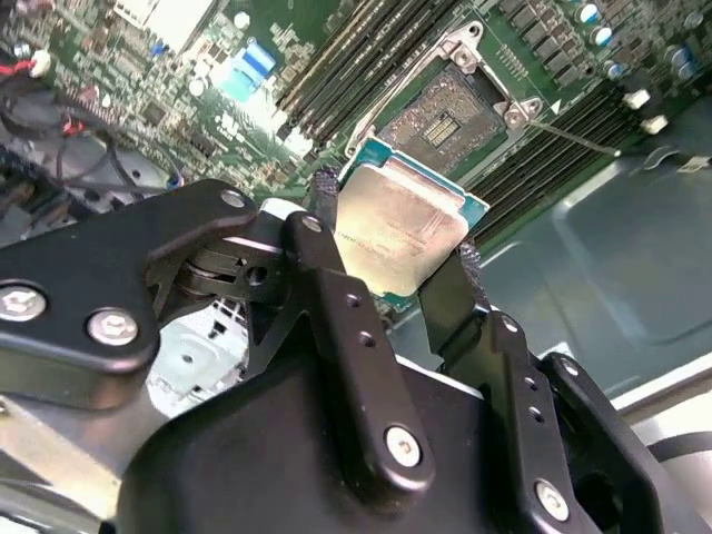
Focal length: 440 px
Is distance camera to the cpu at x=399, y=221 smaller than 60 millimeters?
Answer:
No.
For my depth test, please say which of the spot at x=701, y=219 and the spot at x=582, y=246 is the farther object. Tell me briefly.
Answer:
It's the spot at x=582, y=246.
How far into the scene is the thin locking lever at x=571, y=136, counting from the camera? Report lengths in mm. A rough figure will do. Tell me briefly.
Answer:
Depth: 260 millimeters.
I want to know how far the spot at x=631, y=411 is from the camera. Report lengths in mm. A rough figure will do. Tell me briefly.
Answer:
The depth is 176 millimeters.
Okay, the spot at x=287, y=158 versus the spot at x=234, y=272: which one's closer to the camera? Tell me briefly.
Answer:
The spot at x=234, y=272, it seems.
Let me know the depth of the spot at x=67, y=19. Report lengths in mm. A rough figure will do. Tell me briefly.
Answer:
238 millimeters from the camera.
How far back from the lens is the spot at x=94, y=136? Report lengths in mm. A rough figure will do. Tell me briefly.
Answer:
Estimated at 272 millimeters.
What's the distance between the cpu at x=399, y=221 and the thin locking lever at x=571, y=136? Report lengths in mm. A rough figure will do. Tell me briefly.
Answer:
Just about 175 millimeters.
